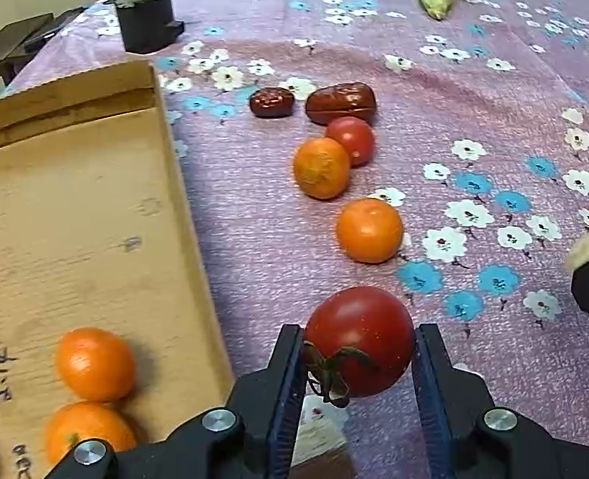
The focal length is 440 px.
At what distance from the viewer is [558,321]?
184 millimetres

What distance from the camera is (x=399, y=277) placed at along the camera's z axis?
0.208 meters

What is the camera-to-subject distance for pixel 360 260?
209 millimetres

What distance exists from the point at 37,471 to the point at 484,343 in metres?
0.208

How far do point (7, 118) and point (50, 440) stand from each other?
0.824 feet

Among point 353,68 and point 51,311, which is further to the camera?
point 353,68

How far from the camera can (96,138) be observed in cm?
28.5

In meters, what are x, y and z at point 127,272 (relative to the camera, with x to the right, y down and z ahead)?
(-0.086, 0.017, 0.213)

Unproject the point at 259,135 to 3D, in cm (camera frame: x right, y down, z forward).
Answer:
(-2.4, -6.8, 28.4)

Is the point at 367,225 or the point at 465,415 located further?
the point at 367,225

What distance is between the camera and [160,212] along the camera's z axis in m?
0.241

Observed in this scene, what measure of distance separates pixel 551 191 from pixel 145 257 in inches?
9.50

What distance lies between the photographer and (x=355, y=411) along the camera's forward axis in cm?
16.8

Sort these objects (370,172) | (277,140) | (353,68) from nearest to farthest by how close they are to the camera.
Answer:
(370,172)
(277,140)
(353,68)

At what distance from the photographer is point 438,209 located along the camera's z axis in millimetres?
235

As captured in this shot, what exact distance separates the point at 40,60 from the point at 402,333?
1.519ft

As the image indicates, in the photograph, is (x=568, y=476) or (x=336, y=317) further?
(x=336, y=317)

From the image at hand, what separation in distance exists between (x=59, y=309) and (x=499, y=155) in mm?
275

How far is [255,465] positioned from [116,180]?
225 mm

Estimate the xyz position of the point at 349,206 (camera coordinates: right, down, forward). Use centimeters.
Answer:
(2.6, -1.6, 21.0)

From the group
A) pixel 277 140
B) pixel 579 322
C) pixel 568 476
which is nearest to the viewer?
pixel 568 476

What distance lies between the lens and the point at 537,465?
5.9 centimetres

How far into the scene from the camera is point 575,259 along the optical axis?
13.0 centimetres
